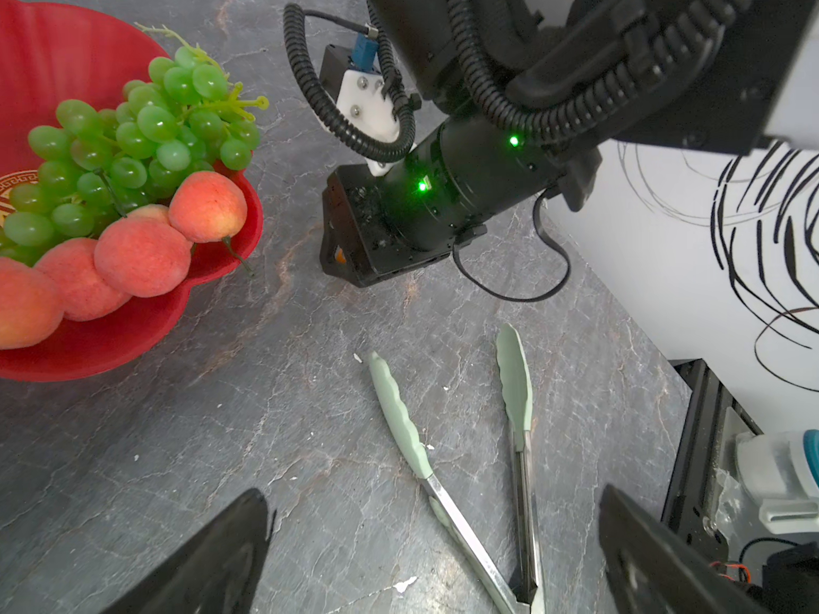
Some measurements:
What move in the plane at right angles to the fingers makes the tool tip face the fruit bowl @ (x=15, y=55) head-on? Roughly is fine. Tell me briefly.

It needs 11 inches left and 5 inches up.

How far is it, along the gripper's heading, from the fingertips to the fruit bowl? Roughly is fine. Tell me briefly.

Estimated 9 inches.

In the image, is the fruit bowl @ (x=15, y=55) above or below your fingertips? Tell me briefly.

The fruit bowl @ (x=15, y=55) appears above the fingertips in the image.

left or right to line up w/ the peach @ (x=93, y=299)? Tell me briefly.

Going by the photo, left.

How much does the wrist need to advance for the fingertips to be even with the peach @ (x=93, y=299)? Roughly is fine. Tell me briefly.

Something like 5 inches.

